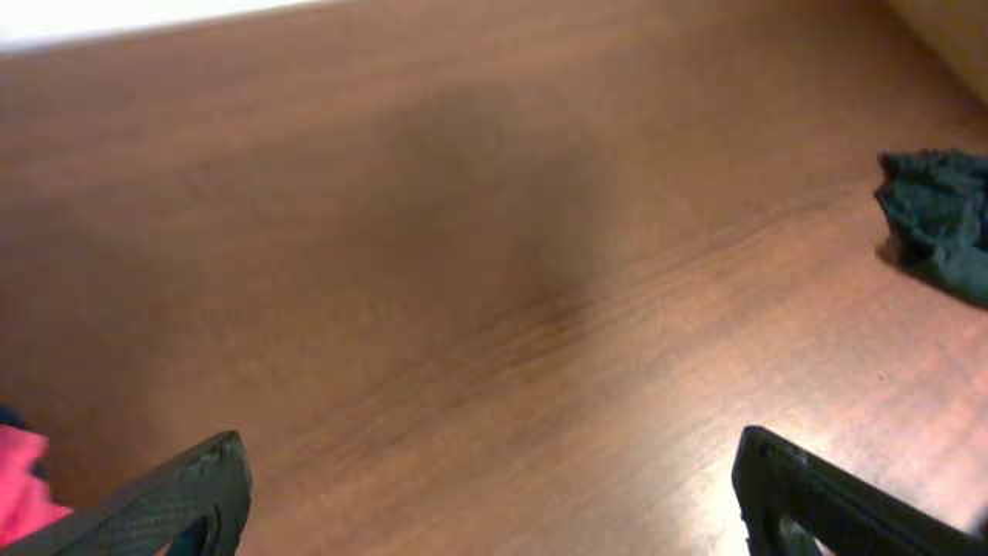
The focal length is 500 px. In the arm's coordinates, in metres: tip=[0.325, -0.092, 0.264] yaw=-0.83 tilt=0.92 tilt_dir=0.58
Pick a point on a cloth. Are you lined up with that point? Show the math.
Cloth: at (28, 510)
Going straight down, the gripper lands at: (405, 497)
Error right in the picture ~ -0.181 m
Error up in the picture ~ -0.012 m
Picture right, in the arm's axes = (cos(yaw), sin(yaw)) = (cos(-0.83), sin(-0.83)) = (0.675, -0.738)
Picture up, in the arm's axes = (-sin(yaw), cos(yaw)) = (0.738, 0.675)
Move = error right * picture right + error up * picture up = -0.181 * (0.675, -0.738) + (-0.012) * (0.738, 0.675) = (-0.131, 0.125) m
New position = tip + move = (0.325, -0.092) + (-0.131, 0.125) = (0.194, 0.033) m
Length of the move = sqrt((-0.131)**2 + 0.125**2) = 0.181 m
Lined up (within 0.02 m)? 0.181 >= 0.02, so no
